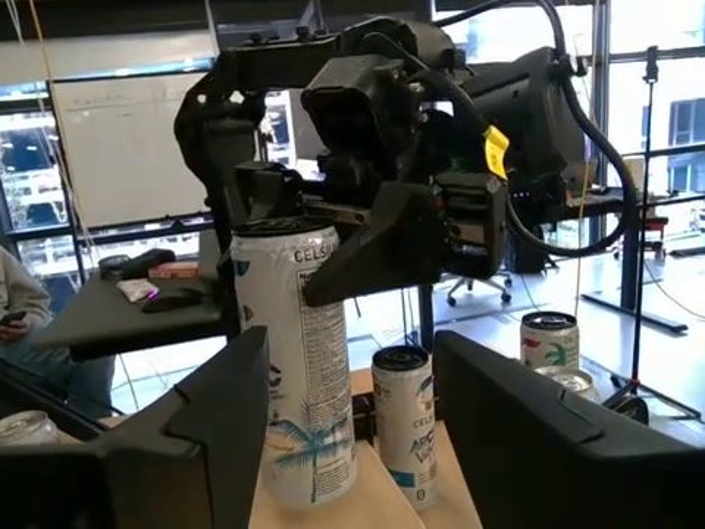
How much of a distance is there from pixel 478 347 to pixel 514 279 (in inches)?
154.58

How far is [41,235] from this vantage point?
121.66 inches

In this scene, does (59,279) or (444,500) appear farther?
(59,279)

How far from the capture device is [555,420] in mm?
67

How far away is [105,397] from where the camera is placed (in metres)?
1.517

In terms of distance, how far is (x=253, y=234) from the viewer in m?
0.235

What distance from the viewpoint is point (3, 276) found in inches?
66.52

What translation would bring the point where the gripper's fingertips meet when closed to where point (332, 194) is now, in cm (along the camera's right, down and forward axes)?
(-1.6, -6.3, 19.3)

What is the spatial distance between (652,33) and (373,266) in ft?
15.580

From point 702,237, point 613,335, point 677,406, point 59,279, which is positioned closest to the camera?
point 677,406

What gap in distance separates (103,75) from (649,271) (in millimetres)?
4090

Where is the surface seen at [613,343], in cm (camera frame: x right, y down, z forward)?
(143.9, 43.6, 273.4)

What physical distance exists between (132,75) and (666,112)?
13.714 feet

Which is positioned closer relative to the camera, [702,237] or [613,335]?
[613,335]

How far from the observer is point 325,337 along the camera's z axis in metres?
0.243

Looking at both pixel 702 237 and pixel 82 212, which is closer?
pixel 82 212

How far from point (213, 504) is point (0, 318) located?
6.547 feet

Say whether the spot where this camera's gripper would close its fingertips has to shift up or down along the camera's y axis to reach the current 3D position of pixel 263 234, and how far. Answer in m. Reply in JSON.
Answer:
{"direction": "up", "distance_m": 0.033}

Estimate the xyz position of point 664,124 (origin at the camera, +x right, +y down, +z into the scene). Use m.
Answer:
(2.603, -1.176, 4.143)

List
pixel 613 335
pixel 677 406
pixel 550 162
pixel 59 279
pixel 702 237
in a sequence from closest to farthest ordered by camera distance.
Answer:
pixel 550 162
pixel 677 406
pixel 613 335
pixel 59 279
pixel 702 237

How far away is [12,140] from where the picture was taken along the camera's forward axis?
2959mm

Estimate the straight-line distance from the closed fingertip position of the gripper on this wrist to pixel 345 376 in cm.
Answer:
15.4

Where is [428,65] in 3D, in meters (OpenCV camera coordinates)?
(0.051, -0.136, 0.328)

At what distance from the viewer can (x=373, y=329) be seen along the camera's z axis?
9.869ft

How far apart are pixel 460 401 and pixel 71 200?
3494 mm

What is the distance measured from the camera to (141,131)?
3020 millimetres

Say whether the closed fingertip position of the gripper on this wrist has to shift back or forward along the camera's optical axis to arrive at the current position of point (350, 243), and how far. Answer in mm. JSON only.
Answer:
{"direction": "forward", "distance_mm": 134}
